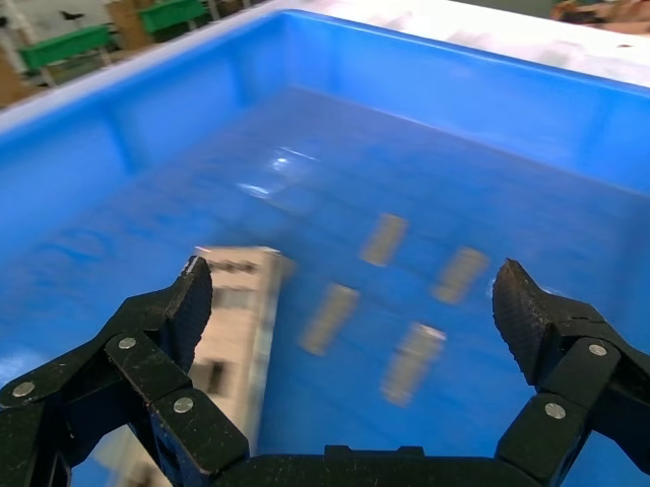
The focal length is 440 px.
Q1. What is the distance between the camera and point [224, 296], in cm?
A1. 23.3 cm.

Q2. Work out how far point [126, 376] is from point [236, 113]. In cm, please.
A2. 34.3 cm.

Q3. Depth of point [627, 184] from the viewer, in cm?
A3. 31.4 cm.

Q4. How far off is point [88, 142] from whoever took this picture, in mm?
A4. 300 mm.

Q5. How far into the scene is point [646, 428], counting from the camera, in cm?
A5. 9.6 cm.

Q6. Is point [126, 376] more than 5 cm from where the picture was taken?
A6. Yes.

